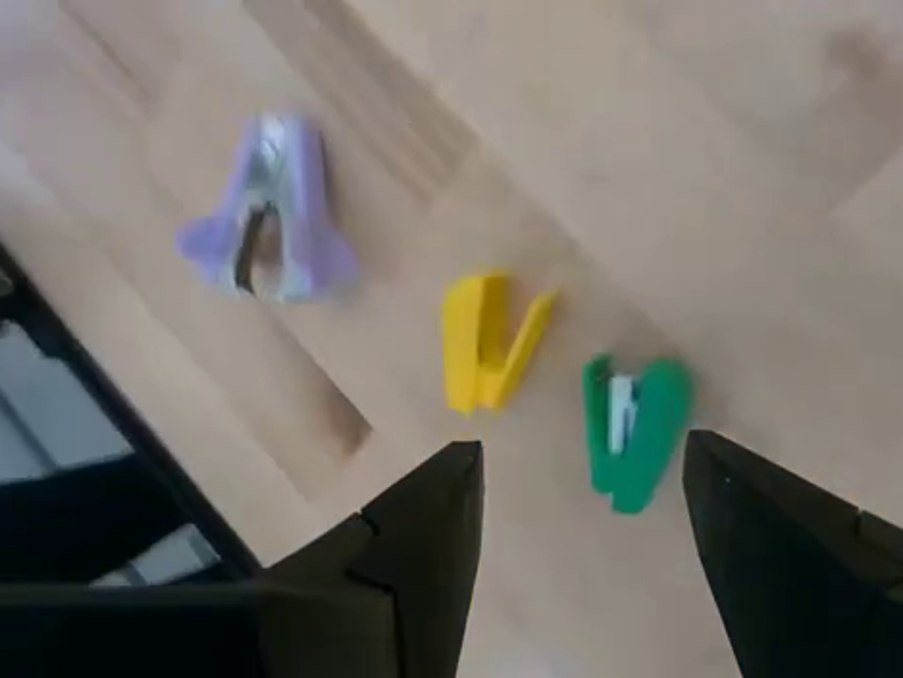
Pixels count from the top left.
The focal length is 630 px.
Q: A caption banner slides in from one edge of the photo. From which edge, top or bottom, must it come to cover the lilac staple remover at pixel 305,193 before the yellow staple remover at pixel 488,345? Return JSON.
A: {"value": "top"}
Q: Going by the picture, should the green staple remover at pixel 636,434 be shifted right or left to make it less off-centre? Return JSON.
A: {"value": "left"}
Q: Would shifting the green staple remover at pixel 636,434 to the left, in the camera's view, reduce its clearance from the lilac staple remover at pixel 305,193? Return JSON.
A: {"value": "yes"}
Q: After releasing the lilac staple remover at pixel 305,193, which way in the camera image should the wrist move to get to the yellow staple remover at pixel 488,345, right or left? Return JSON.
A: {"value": "right"}
